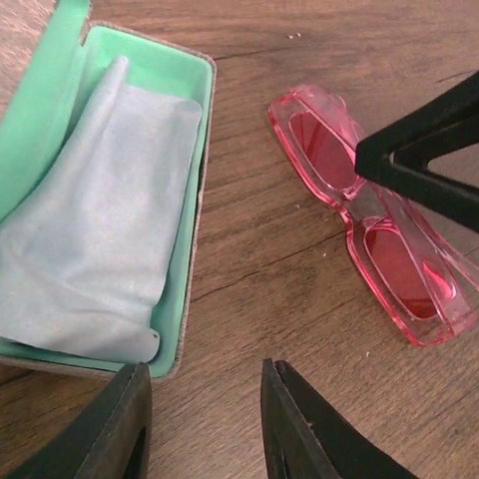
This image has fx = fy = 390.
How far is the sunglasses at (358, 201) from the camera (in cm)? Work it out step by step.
Real span ≈ 15.0 cm
Endpoints: (275, 101), (465, 328)
Span in pixels = √((465 - 275)² + (328 - 101)²) = 296 px
Depth = focal length · real span / span in pixels = 390 · 15.0 / 296 = 19.8 cm
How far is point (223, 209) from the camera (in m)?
0.18
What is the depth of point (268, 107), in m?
0.22
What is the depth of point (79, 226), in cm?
14.8
